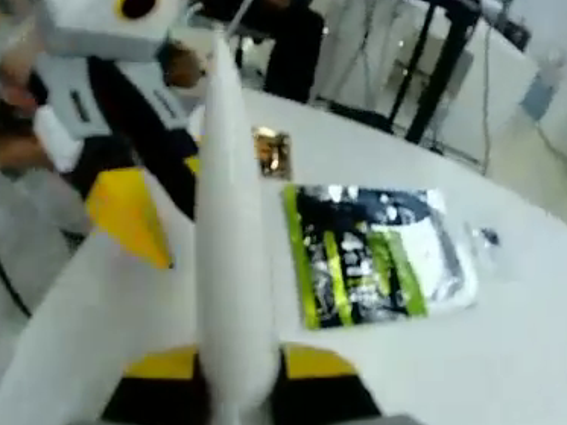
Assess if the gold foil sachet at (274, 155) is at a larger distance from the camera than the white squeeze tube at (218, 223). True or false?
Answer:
true
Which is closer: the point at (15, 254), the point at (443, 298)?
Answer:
the point at (15, 254)
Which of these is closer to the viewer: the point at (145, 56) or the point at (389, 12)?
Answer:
the point at (145, 56)
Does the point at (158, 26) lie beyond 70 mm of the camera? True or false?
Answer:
true
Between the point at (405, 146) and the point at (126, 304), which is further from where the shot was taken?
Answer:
the point at (405, 146)
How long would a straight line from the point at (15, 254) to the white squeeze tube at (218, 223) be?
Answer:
roughly 198 mm
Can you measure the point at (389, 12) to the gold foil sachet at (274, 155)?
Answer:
roughly 1407 mm
